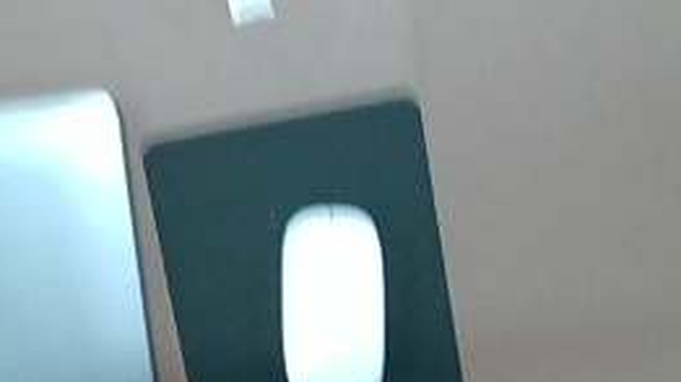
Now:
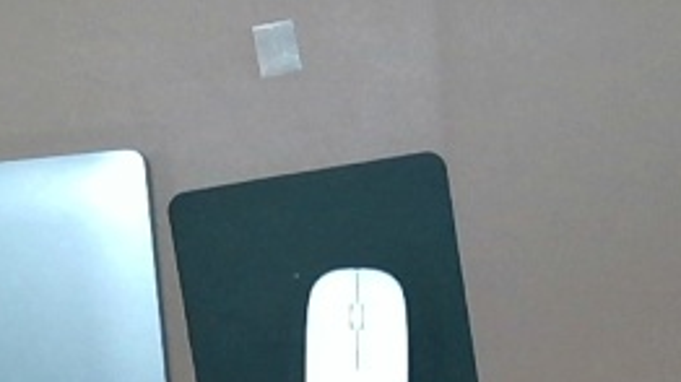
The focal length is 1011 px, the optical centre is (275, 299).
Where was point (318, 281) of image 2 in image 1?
[292, 219]
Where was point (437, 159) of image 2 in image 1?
[411, 103]
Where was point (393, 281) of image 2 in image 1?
[367, 218]
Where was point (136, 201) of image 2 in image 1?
[110, 149]
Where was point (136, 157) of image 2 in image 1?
[108, 102]
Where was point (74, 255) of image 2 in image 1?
[49, 204]
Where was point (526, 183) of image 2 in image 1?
[499, 122]
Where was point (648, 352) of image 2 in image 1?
[619, 287]
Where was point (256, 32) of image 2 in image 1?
out of view
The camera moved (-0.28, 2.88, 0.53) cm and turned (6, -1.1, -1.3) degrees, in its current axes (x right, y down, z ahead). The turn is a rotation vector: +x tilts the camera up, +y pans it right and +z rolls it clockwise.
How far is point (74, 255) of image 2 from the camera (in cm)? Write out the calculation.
Same point in image 1: (49, 204)
Lens distortion: small
With the camera's turn undone = (49, 204) rotated by (-6, 1.1, 1.3) degrees = (71, 305)
Disparity in y = 305 - 255 = 50 px
Pixels from centre = 305 - 299 = 6 px
Depth = (focal length * move down - pixels from centre * move ahead) / disparity = (1011 * 2.88 - 6 * 0.53) / 50 = (2911.68 - 3.18) / 50 = 2908.5 / 50 = 58.2 cm
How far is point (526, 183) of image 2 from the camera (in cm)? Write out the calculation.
Same point in image 1: (499, 122)
Lens distortion: small
With the camera's turn undone = (499, 122) rotated by (-6, 1.1, 1.3) degrees = (519, 234)
Disparity in y = 234 - 183 = 51 px
Pixels from centre = 234 - 299 = -65 px
Depth = (focal length * move down - pixels from centre * move ahead) / disparity = (1011 * 2.88 - (-65) * 0.53) / 51 = (2911.68 - (-34.45)) / 51 = 2946.13 / 51 = 57.8 cm
